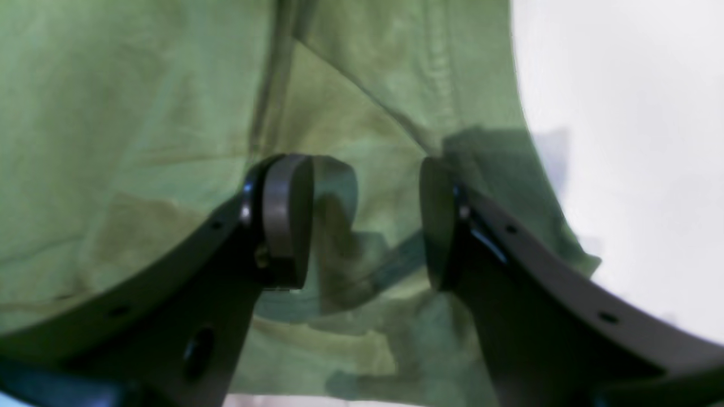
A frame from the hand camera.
Let me know whether the spot at pixel (113, 91) is farther from the camera than 6 centimetres. Answer yes or no.
Yes.

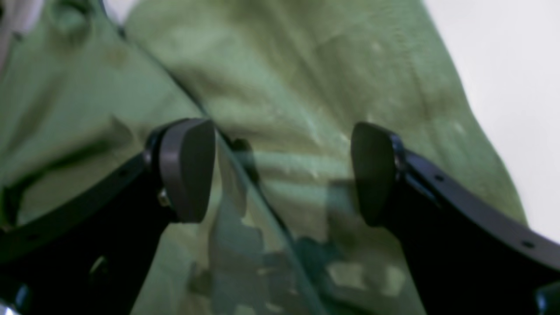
Let me know whether the spot at pixel (135, 176) is farther from the camera than 4 centimetres. Answer yes or no.
Yes.

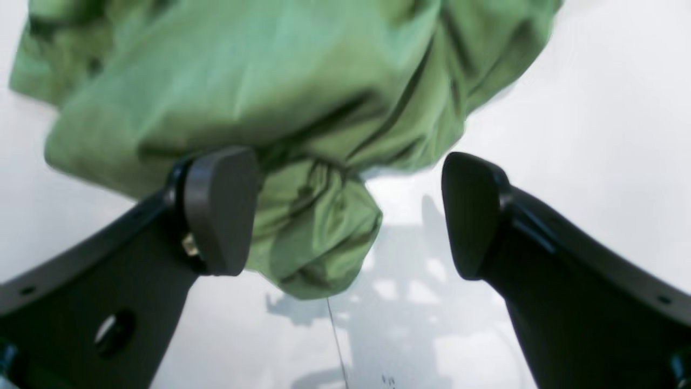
Let me know whether the spot at pixel (288, 274) is farther from the camera than 10 centimetres. Answer yes or no.
Yes.

